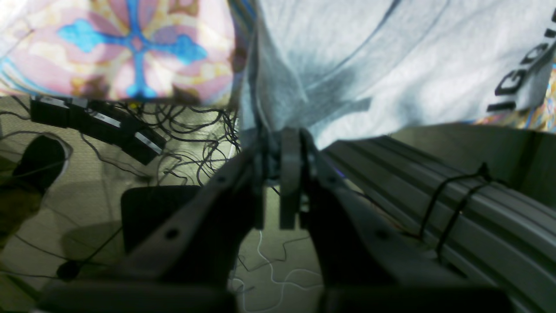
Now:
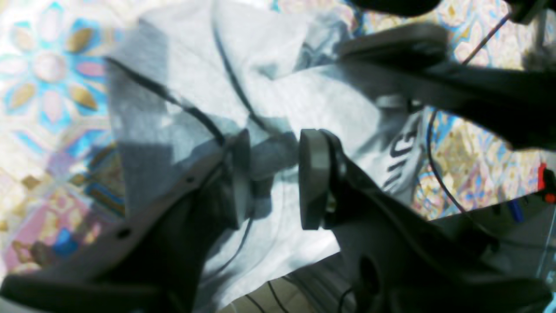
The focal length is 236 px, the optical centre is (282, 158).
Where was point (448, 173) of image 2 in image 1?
out of view
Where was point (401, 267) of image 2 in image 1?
on the gripper
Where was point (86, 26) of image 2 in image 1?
out of view
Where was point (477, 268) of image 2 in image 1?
on the gripper
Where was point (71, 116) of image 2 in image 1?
out of view
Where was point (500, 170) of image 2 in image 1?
out of view
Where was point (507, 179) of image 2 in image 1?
out of view
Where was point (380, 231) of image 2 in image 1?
on the gripper
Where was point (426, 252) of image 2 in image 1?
on the gripper
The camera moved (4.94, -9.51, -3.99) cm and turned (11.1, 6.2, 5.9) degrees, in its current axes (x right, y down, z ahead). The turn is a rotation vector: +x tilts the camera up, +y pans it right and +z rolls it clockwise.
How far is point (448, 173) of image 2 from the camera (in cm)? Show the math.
Match in image 1: out of view, so can't triangulate
Estimated depth ≈ 31.6 cm
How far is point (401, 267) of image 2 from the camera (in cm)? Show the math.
Match in image 1: it moves with the camera, so can't triangulate
Estimated depth ≈ 6.1 cm
